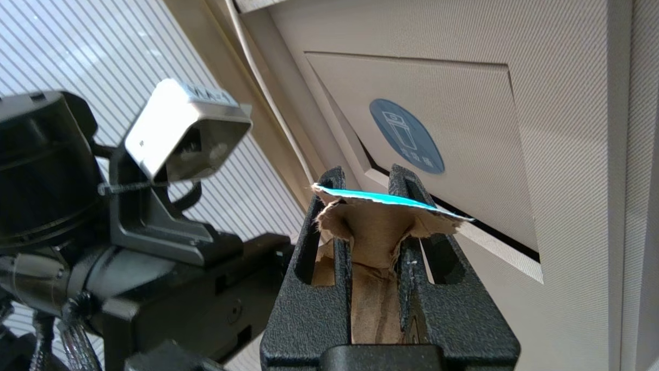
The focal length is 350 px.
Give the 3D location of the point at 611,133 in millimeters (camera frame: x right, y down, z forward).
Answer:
(128, -23, 155)

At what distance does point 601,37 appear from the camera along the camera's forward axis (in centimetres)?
13.2

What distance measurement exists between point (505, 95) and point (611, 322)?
0.190m

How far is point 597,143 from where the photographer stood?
0.528ft

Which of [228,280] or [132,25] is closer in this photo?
[228,280]

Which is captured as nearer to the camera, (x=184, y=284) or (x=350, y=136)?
(x=184, y=284)

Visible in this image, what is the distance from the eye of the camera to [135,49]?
478 mm

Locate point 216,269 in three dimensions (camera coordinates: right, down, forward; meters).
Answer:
(-0.051, 0.038, 0.160)

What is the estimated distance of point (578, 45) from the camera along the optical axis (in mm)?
141

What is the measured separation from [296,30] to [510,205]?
28.1 centimetres

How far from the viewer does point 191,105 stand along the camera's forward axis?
147 millimetres

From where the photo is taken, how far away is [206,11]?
47.7 cm

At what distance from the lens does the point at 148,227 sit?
0.175 metres

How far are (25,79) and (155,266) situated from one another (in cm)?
45.0

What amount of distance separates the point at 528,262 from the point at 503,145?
0.422 feet

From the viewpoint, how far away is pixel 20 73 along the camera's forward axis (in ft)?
1.460

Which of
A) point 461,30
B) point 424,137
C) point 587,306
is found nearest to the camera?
point 461,30

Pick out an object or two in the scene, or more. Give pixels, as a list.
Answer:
- scrap (373, 231)
